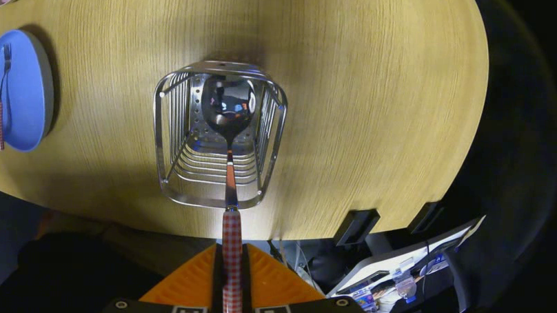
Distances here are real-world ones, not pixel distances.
* **the point at (420, 118) → the point at (305, 218) length:** 0.226 metres
* **the point at (96, 239) depth estimate:** 0.267 metres
* **distance from camera to the point at (200, 21):** 0.162 metres
* **camera-to-point at (106, 178) distance:** 0.244 metres
